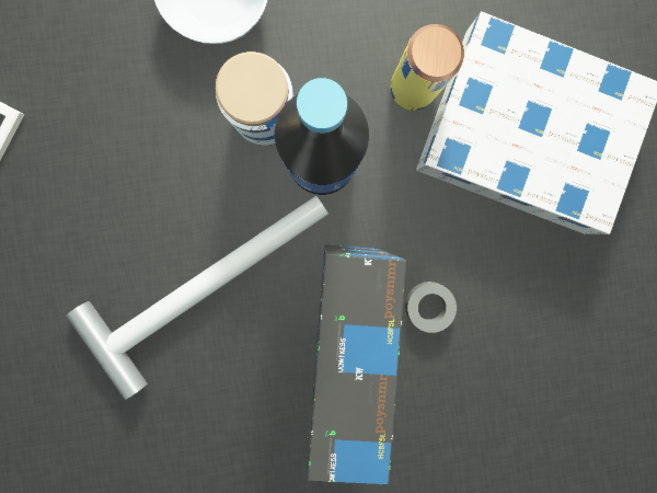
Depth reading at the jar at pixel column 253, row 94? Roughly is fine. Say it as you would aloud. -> fifty-one centimetres
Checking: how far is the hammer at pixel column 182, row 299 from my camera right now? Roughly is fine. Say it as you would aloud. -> sixty-one centimetres
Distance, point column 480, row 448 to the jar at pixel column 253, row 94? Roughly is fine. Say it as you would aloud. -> forty-six centimetres
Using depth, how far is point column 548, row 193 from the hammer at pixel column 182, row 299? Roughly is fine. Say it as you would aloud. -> forty centimetres
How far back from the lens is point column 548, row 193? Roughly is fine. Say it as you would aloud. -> fifty-eight centimetres
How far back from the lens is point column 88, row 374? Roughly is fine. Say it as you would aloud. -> sixty-four centimetres
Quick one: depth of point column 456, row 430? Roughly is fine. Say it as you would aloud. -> sixty-five centimetres
